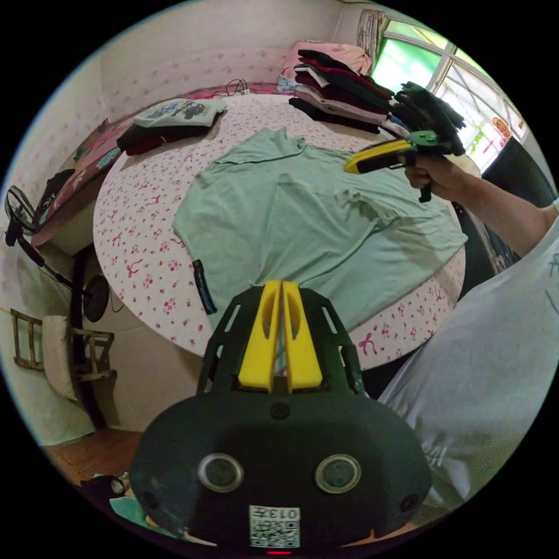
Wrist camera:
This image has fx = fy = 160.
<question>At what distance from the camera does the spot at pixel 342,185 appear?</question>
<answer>318 mm</answer>
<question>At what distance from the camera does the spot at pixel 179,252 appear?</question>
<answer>226 mm</answer>
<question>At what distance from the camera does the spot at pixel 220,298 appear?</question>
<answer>211 mm</answer>
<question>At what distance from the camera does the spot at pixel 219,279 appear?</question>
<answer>219 mm</answer>
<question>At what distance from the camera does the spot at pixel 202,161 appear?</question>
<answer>302 mm</answer>
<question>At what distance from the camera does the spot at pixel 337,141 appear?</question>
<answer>413 mm</answer>
